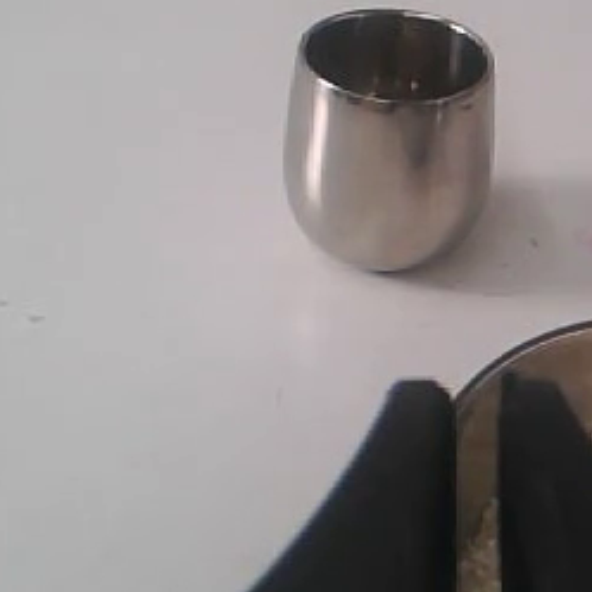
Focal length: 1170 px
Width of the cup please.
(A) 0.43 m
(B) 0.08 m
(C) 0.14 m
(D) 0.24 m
B

